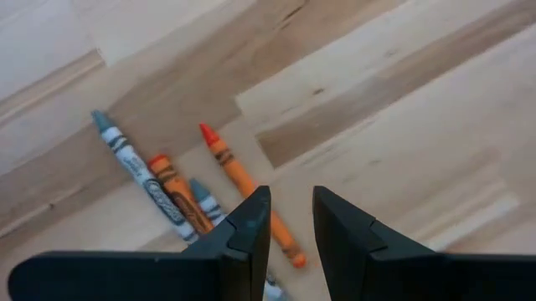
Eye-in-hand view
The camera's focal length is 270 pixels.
[request] which object is closer to the fingertips, the orange-red crayon seen at (233, 168) or the blue-grey crayon seen at (127, 155)? just the name please.
[reply] orange-red crayon
[request] Should the orange crayon seen at (176, 184) go left or right if it is to be horizontally centred in this photo?
[reply] right
